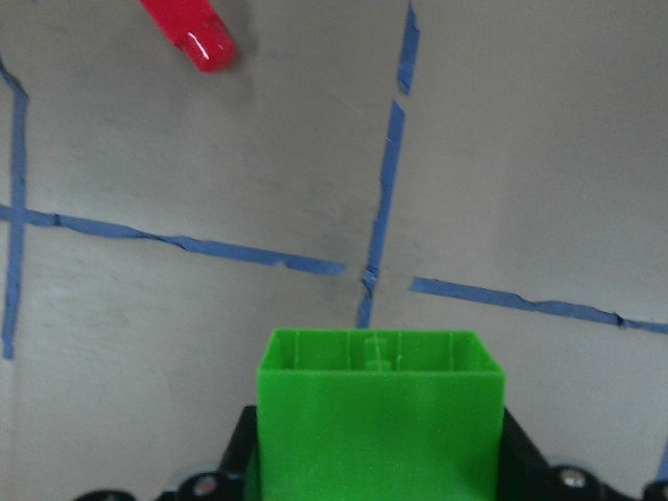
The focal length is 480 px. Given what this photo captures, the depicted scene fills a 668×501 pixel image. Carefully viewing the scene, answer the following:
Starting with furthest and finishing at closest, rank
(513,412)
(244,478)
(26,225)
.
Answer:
(513,412), (26,225), (244,478)

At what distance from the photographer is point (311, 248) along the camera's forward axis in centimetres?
32.6

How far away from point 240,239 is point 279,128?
7.8cm

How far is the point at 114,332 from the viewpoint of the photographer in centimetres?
33.6

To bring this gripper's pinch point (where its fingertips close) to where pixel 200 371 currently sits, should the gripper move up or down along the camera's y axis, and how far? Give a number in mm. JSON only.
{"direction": "down", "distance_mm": 28}

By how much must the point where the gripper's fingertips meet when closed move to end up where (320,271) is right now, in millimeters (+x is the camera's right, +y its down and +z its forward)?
(-24, -43, 169)

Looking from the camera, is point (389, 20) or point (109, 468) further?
point (109, 468)

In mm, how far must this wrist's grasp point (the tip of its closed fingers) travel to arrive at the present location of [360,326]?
176

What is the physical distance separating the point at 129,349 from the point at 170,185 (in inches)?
4.71

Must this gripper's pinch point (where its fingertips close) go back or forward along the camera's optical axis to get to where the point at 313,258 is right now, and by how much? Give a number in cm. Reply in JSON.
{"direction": "forward", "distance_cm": 16.8}

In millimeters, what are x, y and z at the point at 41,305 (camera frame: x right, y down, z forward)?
(-207, 40, 332)

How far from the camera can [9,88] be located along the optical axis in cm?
30.7

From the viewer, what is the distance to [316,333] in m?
0.152

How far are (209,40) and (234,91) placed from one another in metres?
0.038

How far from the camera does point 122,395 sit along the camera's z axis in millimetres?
344

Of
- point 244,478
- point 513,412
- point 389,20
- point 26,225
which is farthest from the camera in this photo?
point 513,412

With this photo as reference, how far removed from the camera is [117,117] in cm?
31.1

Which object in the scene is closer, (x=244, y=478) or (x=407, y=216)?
(x=244, y=478)

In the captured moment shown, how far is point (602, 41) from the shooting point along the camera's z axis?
0.303 meters

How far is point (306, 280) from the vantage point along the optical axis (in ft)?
1.082

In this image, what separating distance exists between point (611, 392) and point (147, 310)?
13.11 inches

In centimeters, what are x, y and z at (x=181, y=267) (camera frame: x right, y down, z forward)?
(-10.8, 1.4, 32.8)

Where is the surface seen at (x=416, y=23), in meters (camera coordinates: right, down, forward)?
(0.048, -0.140, 0.301)

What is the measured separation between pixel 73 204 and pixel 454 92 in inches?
10.26

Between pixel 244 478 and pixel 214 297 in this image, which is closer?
pixel 244 478

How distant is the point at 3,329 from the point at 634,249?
439 mm

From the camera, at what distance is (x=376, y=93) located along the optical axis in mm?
308
